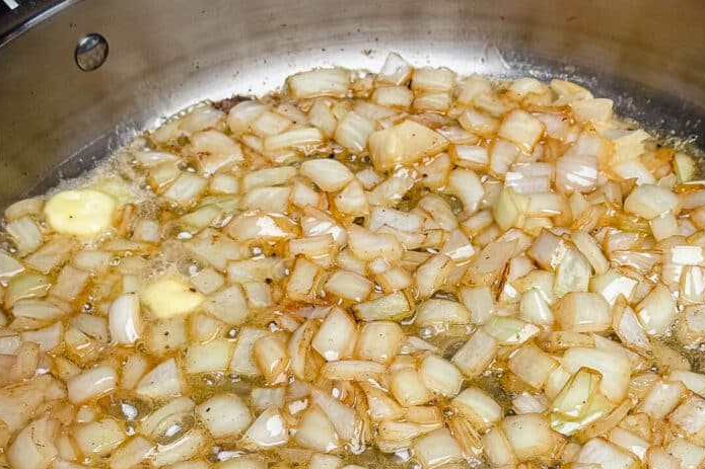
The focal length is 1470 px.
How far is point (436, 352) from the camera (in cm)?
48.7
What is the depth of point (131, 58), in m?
0.549
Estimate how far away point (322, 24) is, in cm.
57.8
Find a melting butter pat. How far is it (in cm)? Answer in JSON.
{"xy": [80, 212], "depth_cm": 52.8}
